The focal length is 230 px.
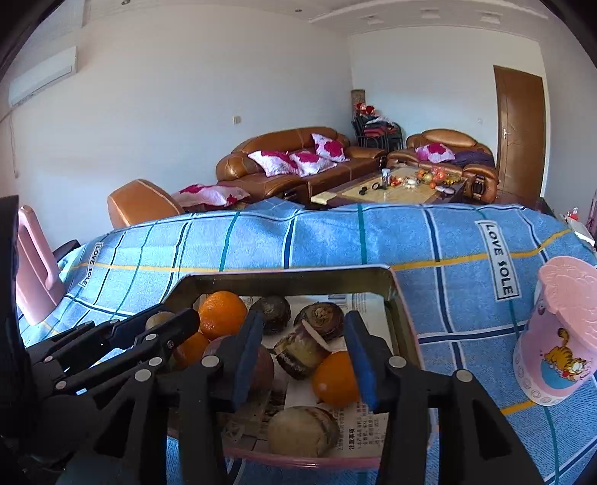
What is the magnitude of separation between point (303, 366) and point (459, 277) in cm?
17.1

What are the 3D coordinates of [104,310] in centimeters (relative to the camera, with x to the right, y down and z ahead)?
(-28.2, 9.3, 24.1)

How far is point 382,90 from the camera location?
3252 millimetres

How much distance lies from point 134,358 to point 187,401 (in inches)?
2.10

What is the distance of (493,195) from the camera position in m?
2.020

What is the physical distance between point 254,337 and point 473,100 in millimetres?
4162

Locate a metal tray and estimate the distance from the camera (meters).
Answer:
(291, 275), 0.206 meters

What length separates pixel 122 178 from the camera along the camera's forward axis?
167.6cm

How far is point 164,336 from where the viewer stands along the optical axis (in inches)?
4.35

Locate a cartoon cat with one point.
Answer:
[562,333]

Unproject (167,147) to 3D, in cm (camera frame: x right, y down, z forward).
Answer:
(-129.7, -95.7, 192.2)

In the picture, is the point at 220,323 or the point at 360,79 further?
the point at 360,79

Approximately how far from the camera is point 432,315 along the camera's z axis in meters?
0.179

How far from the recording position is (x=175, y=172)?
81.45 inches

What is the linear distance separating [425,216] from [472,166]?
2.917 meters

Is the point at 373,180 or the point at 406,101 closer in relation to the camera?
the point at 373,180

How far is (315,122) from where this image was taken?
3162mm

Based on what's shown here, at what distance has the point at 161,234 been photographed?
304 mm

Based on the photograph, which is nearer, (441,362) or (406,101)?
(441,362)
